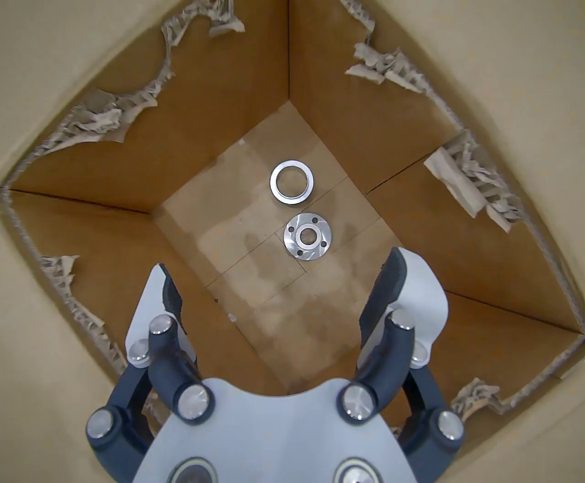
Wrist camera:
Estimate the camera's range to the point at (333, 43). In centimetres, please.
about 15.1 centimetres

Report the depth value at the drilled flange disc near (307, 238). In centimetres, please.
about 27.0 centimetres

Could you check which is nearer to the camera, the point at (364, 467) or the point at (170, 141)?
the point at (364, 467)

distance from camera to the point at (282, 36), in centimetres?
about 18.0 centimetres

